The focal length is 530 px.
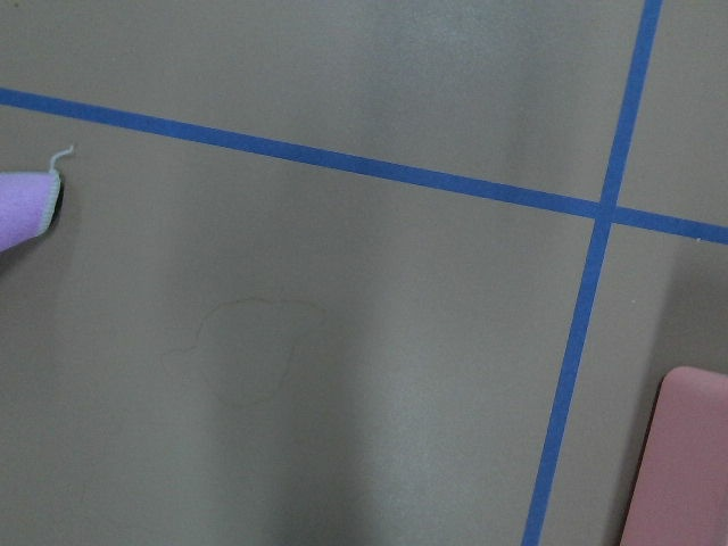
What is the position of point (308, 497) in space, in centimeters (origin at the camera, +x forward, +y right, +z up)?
(32.9, -3.5, -14.2)

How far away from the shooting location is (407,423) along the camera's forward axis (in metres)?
0.323

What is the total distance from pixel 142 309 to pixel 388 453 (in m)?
0.177

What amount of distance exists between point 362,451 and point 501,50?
0.255 meters

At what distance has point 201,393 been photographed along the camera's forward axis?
33.0 cm

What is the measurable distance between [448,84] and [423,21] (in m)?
0.040

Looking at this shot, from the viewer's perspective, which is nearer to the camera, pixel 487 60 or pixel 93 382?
pixel 487 60

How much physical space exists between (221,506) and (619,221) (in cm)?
30.1

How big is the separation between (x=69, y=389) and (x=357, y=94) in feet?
0.850

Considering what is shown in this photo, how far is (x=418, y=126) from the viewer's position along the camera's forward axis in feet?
1.031

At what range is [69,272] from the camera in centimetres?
33.1

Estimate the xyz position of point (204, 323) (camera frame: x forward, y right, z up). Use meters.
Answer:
(0.328, -0.101, -0.033)

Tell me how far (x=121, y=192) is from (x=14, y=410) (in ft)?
0.517

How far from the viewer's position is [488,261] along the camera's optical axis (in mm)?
316

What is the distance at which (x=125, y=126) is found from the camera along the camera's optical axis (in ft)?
1.064

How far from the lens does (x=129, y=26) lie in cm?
32.2

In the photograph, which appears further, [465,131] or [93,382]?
[93,382]

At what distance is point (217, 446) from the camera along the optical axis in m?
0.331

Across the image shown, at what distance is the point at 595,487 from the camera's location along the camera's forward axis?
12.54 inches

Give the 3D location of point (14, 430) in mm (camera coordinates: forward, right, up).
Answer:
(339, -227, -103)
